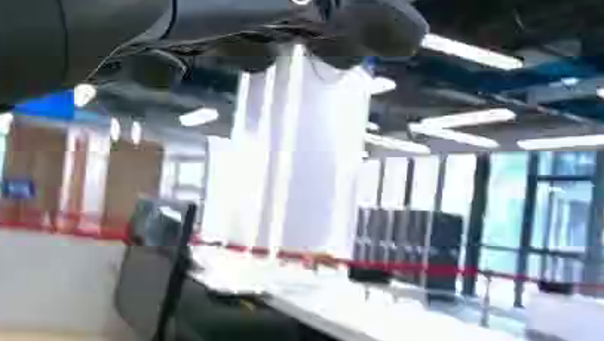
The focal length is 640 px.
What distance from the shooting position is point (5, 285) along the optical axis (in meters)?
1.469

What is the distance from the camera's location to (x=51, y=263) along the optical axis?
4.950 ft

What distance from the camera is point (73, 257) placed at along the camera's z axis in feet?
5.009

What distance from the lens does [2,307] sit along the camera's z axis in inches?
57.48
